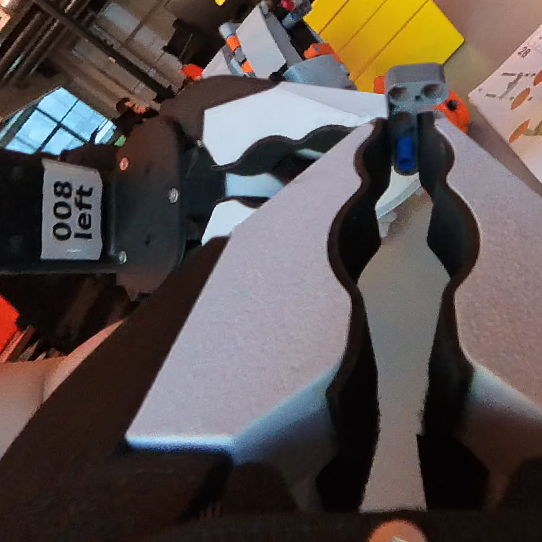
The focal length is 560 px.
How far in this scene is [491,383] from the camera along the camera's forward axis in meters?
0.069

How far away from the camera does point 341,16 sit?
42.3 cm

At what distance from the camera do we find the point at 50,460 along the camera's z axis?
7.5 centimetres

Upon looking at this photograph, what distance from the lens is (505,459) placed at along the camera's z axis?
0.232 ft

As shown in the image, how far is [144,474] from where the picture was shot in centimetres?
7.1

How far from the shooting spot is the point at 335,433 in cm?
7.8
